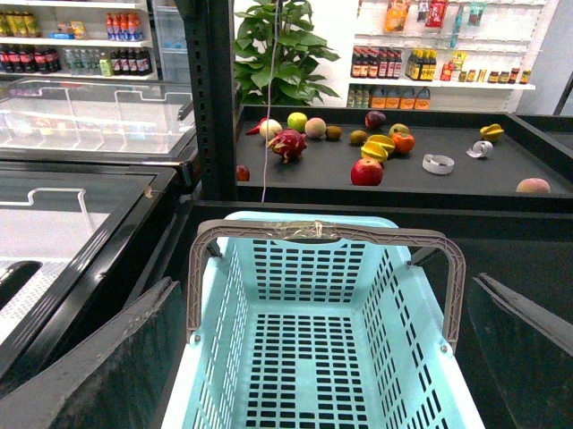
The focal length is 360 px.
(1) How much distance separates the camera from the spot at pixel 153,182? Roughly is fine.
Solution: ~78 centimetres
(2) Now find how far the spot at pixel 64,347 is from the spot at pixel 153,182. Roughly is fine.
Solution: ~42 centimetres
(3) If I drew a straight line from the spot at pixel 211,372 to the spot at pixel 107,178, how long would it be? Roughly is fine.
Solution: ~57 centimetres
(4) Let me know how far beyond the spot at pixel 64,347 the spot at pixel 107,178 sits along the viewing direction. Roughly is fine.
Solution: ~36 centimetres
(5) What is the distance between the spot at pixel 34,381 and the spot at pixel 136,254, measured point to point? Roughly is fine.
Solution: ~62 centimetres
